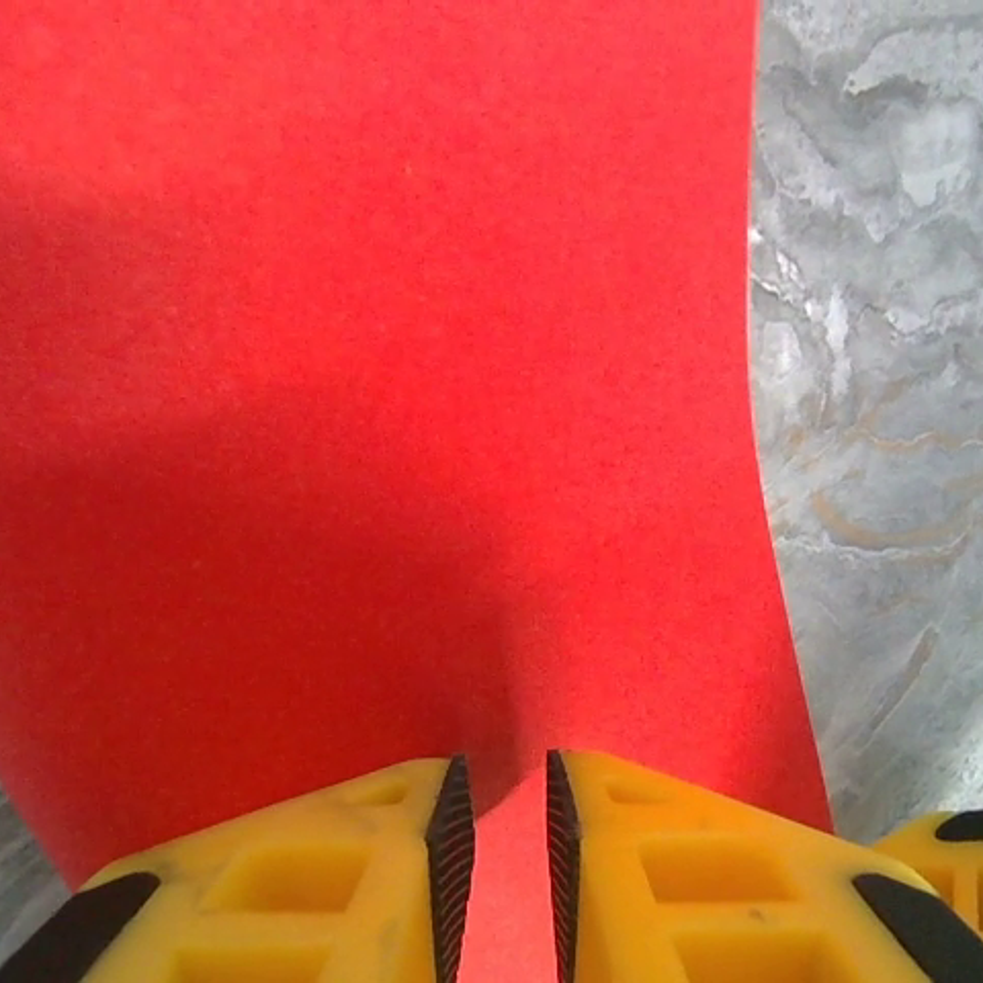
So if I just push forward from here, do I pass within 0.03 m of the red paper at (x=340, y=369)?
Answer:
no
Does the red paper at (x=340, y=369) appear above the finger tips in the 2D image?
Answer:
yes
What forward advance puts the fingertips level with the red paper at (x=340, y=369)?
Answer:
around 0.6 cm
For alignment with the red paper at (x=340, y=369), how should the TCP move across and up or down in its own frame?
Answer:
left 1.6 cm, then up 4.9 cm
